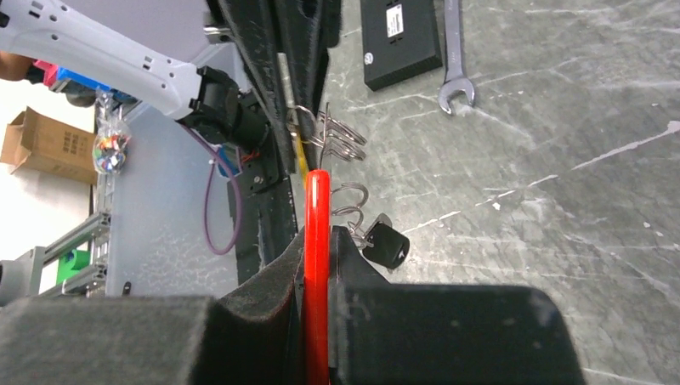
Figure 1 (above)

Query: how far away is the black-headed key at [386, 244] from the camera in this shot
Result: About 43.1 cm from the camera.
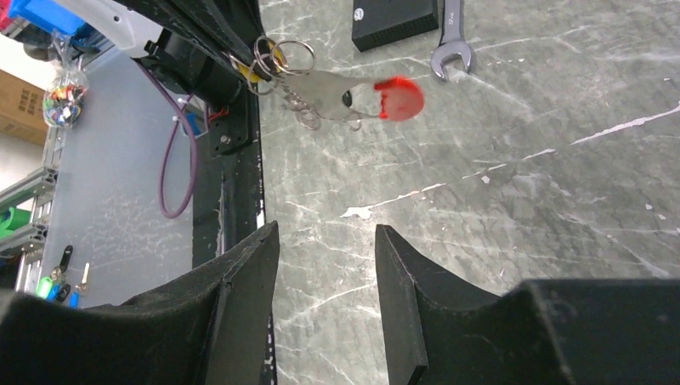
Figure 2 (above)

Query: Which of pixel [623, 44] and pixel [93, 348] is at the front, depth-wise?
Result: Pixel [93, 348] is nearer the lens.
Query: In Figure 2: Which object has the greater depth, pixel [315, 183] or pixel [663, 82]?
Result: The farther one is pixel [315, 183].
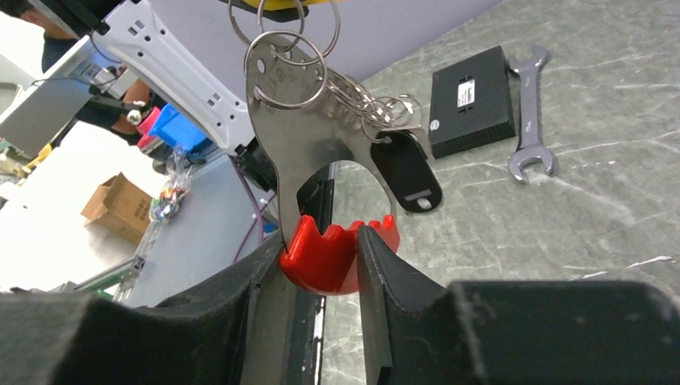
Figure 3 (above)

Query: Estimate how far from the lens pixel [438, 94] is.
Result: The camera is 51.3 cm from pixel [438, 94].
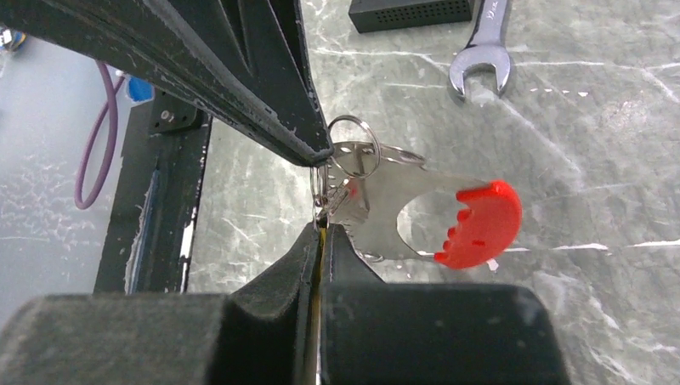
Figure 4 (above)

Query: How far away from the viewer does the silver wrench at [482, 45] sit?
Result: Around 27.2 cm.
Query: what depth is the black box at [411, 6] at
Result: 29.0 cm or so.
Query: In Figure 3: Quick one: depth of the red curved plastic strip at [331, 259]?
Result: Somewhere near 13.2 cm.
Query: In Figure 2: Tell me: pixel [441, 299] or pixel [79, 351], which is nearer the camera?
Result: Pixel [79, 351] is the nearer one.
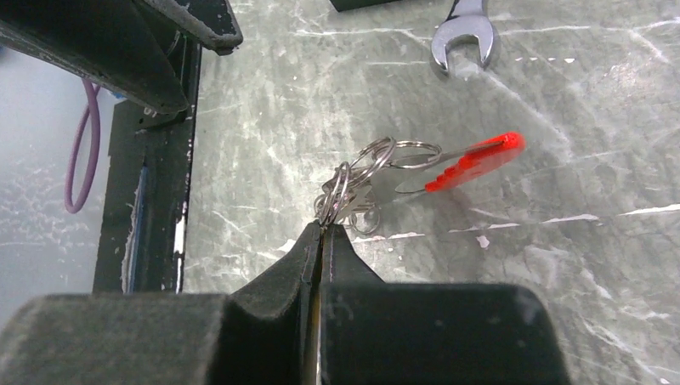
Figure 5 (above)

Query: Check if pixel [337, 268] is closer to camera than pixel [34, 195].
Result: Yes.
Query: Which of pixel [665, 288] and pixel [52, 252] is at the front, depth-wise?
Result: I'd say pixel [665, 288].
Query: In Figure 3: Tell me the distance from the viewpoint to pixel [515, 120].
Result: Roughly 43.2 cm.
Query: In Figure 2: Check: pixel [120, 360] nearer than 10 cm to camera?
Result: Yes.
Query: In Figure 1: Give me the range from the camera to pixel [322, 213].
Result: 10.1 cm.
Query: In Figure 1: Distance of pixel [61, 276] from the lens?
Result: Estimated at 87.1 cm.
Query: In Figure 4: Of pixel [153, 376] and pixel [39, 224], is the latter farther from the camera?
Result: Yes.
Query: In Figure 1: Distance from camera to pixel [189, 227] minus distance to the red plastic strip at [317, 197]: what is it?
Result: Pixel [189, 227] is farther by 54.9 cm.
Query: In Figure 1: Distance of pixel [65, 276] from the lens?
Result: Depth: 85.7 cm.
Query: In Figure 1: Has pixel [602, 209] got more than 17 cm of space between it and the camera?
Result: Yes.
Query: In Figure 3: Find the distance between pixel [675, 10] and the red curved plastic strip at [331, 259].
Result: Around 50.7 cm, point to point.
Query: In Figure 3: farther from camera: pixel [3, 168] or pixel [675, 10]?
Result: The farther one is pixel [3, 168].
